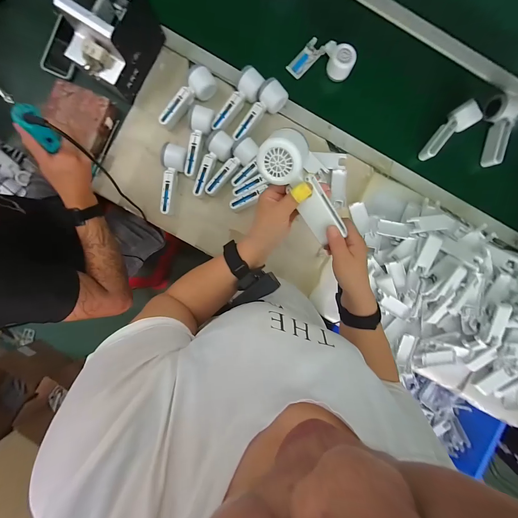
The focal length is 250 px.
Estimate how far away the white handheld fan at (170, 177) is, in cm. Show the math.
Edge pixels: (175, 144), (162, 214)
True size ~ 17.8 cm
Size in pixels = sqrt((175 - 162)**2 + (214 - 144)**2) = 71 px
Distance = focal length * true size / size in pixels = 250 * 17.8 / 71 = 62.7 cm
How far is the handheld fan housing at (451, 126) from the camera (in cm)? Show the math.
Edge pixels: (417, 156), (479, 107)
True size ~ 19.9 cm
Size in pixels = sqrt((479 - 417)**2 + (156 - 107)**2) = 79 px
Distance = focal length * true size / size in pixels = 250 * 19.9 / 79 = 63.0 cm
